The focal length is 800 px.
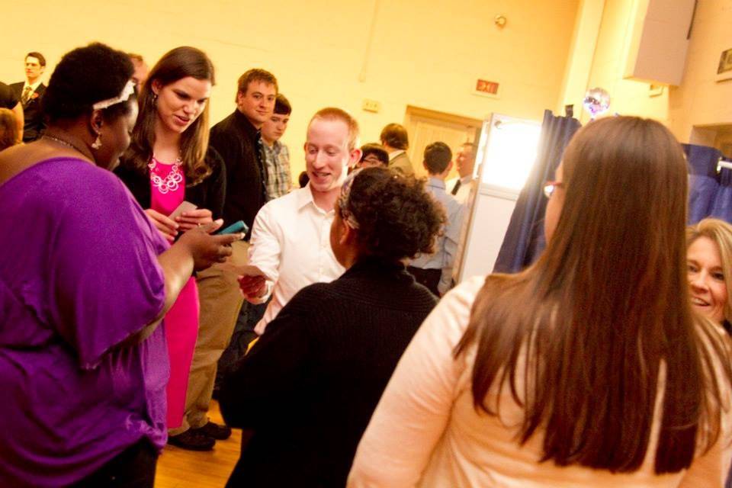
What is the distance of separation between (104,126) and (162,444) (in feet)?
2.32

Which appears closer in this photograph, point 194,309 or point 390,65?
point 194,309

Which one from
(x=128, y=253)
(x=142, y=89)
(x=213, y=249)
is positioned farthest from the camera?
(x=142, y=89)

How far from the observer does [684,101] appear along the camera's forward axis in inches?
209

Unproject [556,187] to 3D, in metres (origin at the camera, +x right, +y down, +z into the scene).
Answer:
(0.29, -0.09, 1.24)

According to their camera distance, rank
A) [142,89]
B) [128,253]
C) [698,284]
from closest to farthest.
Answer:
[128,253]
[698,284]
[142,89]

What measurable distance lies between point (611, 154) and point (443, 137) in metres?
9.00

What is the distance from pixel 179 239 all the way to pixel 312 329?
460 mm

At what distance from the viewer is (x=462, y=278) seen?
5.17m

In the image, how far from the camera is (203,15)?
953 cm

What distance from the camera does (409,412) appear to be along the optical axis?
1.21 meters

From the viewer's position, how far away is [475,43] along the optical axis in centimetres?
974

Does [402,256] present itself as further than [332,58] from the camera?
No

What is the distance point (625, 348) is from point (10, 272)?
1118 mm

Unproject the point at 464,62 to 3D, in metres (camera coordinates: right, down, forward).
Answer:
(1.20, -2.21, 9.73)

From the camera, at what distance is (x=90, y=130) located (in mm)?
1668

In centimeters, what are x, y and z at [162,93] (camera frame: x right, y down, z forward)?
(-75, -56, 296)

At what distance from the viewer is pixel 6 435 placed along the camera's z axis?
1.55 m

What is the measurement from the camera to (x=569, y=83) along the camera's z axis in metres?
8.98

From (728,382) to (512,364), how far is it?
1.30 ft

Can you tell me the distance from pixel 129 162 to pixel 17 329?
154 centimetres

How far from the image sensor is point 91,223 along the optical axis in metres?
1.53
